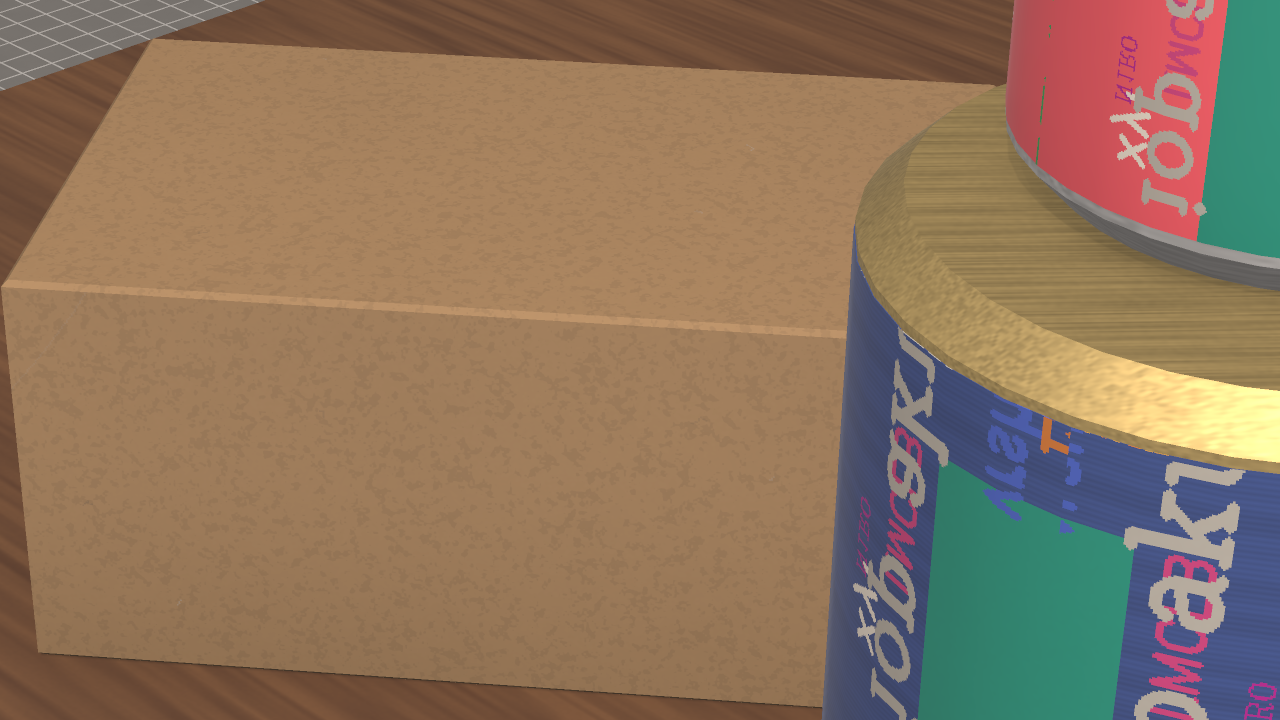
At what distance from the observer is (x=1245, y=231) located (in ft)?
0.746

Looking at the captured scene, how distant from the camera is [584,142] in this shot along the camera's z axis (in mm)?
444

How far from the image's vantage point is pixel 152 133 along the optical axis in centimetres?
44.4

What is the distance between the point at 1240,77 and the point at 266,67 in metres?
0.269

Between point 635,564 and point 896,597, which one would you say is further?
point 635,564

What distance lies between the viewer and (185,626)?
1.400 feet

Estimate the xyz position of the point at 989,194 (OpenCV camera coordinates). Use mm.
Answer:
(30, -14, 248)

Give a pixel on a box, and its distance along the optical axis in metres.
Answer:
(449, 368), 0.401 metres

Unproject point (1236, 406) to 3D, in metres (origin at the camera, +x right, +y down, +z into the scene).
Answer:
(0.046, 0.004, 0.219)

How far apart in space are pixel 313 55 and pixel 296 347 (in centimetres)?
8.6

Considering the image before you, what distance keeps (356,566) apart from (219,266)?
0.161 ft

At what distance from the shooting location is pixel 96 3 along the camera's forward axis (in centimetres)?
305.0

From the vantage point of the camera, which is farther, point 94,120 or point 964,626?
point 94,120

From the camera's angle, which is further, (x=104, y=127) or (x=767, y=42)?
(x=767, y=42)

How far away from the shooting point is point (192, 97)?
17.94 inches

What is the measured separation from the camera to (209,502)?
1.363ft

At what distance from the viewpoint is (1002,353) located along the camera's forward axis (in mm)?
228

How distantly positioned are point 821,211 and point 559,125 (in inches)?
1.93
